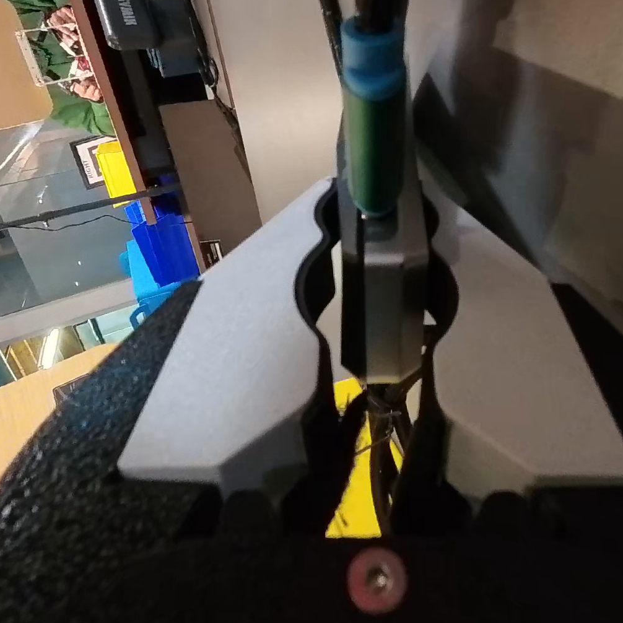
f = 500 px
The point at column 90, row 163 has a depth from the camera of 8ft.
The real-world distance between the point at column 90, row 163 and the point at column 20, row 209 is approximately 5ft.
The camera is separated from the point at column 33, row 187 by 12ft.
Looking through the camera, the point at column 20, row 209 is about 12ft away.
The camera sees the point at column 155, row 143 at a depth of 5ft.
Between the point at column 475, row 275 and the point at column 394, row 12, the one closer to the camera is the point at column 394, row 12.
